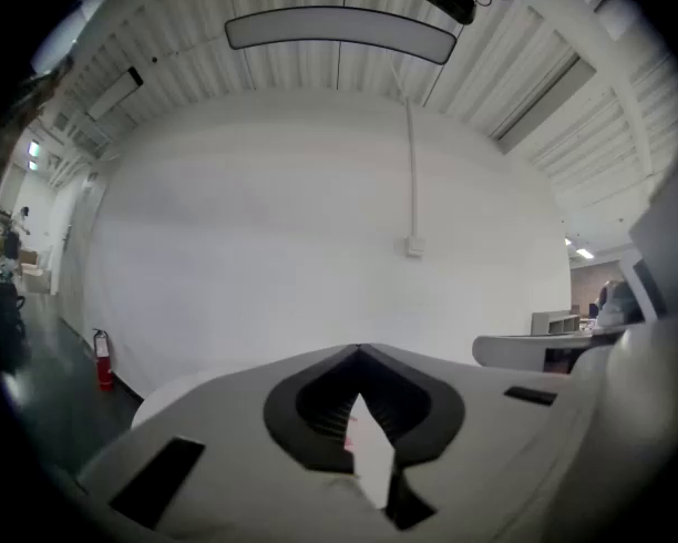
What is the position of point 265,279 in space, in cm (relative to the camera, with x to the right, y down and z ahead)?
(-32.6, 3.8, 70.9)

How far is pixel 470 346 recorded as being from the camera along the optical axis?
688mm

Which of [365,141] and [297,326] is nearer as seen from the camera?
[297,326]

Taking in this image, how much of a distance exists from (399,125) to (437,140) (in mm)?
278

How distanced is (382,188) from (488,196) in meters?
0.763

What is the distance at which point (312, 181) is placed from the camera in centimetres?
77.0

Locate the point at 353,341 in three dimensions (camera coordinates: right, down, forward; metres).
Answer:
(0.062, 0.304, 0.688)

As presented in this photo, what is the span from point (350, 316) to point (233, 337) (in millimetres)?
537

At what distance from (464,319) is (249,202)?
1.245m

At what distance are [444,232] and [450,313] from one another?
41.8 cm

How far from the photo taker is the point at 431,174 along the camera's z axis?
2.610ft

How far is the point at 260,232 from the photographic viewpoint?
734 millimetres

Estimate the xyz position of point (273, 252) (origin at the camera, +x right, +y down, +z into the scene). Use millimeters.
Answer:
(-298, -86, 726)

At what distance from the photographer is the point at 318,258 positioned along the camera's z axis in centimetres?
73.0

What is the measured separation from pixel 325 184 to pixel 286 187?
0.196m

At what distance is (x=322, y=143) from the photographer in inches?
31.36

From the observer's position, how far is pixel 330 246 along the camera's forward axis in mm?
738

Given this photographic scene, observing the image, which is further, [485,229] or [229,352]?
[485,229]

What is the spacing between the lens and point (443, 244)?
75.7 cm

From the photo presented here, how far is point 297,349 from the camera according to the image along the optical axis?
0.672 m

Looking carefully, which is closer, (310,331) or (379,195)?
(310,331)
